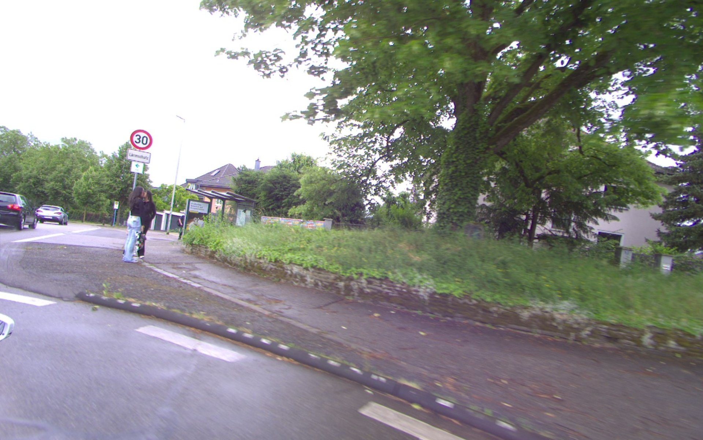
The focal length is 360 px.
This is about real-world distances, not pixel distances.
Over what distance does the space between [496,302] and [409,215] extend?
1140cm

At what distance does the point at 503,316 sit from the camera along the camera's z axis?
604 centimetres

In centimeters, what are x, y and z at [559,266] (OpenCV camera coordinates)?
(410, 70, 717)

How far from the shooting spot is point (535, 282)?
641 cm

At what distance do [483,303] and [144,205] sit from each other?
25.7 ft

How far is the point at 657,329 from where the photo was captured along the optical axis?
550cm

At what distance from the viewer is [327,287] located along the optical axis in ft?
23.4

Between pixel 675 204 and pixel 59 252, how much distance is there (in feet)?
82.6

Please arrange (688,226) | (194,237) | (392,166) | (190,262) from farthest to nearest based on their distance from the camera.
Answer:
1. (688,226)
2. (392,166)
3. (194,237)
4. (190,262)

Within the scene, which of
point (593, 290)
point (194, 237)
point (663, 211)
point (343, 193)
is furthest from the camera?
point (663, 211)

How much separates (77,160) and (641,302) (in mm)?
83438

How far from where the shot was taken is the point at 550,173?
42.8 ft

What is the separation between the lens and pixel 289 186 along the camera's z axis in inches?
758

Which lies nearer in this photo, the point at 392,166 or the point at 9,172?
the point at 392,166

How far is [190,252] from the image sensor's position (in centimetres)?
1133

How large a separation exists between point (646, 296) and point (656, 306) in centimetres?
26

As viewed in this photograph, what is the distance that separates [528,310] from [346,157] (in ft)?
28.8

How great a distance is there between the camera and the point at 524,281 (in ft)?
20.5

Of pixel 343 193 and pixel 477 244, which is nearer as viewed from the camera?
pixel 477 244

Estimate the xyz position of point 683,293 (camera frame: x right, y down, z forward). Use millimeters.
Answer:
(5910, 1103, 6471)

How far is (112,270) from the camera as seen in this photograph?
700 centimetres

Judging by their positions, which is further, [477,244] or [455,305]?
[477,244]

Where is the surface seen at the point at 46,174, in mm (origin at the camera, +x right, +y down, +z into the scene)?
(-60990, -10547, 71811)
